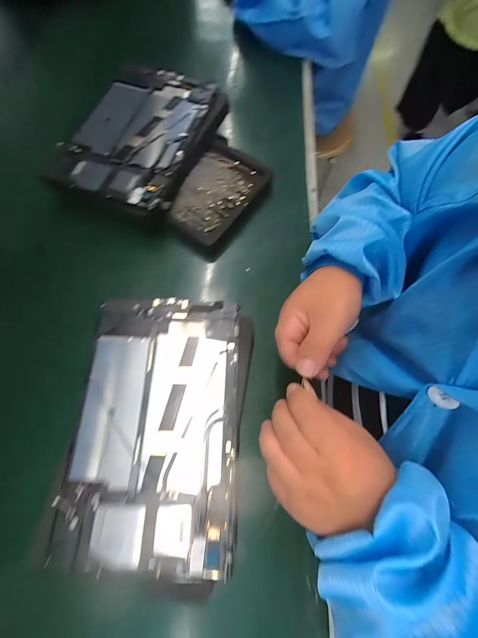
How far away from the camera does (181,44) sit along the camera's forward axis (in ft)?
1.919

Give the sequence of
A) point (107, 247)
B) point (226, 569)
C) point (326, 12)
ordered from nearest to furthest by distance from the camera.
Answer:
point (226, 569) < point (107, 247) < point (326, 12)

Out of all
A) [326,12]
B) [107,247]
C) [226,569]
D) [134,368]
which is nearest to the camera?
[226,569]

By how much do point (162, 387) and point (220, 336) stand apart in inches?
3.05

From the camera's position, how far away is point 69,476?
242 millimetres

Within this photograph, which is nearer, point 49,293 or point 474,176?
point 474,176

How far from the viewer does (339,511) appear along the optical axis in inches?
6.97

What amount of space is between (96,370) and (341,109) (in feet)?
3.081

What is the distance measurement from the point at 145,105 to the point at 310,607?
1.968 feet

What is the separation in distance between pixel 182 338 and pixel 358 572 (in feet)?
0.721

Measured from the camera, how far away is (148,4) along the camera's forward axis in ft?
1.409

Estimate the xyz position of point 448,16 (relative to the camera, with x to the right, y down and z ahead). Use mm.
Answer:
(767, -1105, 1014)

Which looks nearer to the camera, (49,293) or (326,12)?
(49,293)

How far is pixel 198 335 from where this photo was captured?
0.291 meters

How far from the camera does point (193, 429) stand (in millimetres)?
264

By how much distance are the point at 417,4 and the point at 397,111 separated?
0.425m

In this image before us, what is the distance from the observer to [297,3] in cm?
45.8

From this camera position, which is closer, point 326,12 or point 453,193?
point 453,193

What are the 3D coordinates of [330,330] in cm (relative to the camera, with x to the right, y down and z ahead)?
(7.2, 0.9, 21.7)

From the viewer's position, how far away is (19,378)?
1.488ft

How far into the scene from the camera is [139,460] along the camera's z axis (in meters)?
0.249

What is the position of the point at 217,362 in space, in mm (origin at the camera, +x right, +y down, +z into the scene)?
(-22, 45, 285)

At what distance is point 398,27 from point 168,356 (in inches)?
55.55
